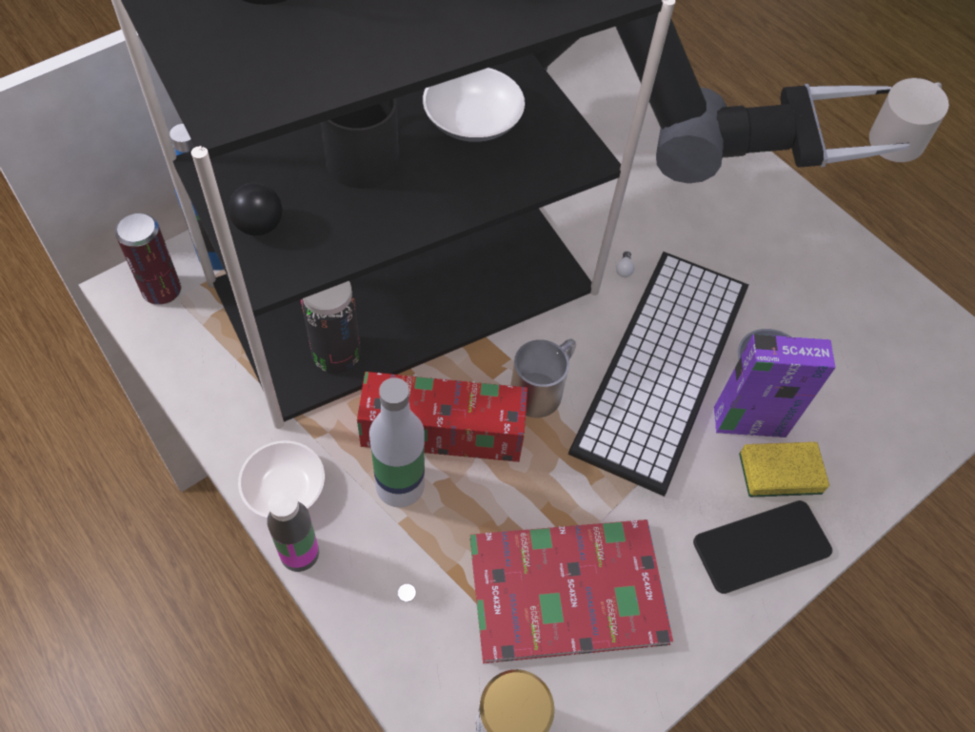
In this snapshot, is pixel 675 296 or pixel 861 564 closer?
pixel 675 296

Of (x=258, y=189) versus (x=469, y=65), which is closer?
(x=469, y=65)

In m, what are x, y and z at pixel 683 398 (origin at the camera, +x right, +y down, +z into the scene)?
(0.254, 0.043, 1.210)

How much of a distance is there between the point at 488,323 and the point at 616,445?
9.58 inches

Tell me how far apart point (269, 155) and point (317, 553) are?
46.6 cm

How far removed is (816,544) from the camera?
44.25 inches

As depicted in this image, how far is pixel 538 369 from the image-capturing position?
4.021 feet

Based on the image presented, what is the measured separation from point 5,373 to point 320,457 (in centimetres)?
129.8

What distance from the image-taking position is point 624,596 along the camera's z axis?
1069 mm

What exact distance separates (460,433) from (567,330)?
253 mm

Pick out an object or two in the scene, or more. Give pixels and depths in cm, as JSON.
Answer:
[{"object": "phone", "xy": [762, 546], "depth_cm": 111.9}, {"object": "book", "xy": [567, 591], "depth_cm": 106.9}]

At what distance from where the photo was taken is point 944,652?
1885mm

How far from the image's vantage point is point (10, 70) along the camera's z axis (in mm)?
2611

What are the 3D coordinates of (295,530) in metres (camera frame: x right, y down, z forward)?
(-0.204, 0.174, 0.989)

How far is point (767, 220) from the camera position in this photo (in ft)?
4.601

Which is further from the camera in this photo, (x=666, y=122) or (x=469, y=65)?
(x=666, y=122)

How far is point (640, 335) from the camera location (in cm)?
125.9

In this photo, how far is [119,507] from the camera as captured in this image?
76.91 inches
